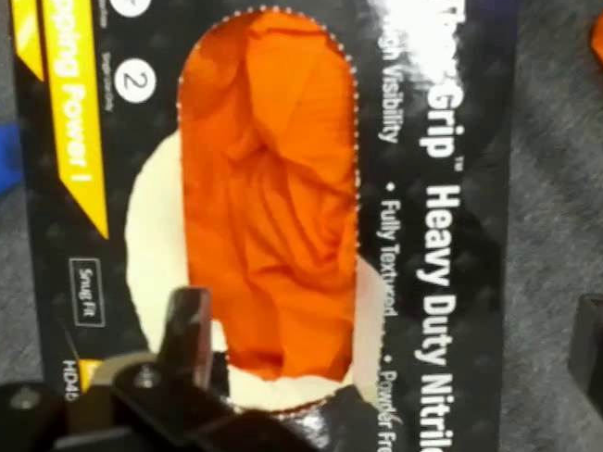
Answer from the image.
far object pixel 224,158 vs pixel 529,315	pixel 529,315
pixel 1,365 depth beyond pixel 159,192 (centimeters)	8
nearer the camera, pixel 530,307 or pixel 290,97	pixel 290,97
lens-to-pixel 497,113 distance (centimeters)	17
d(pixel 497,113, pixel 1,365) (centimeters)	20
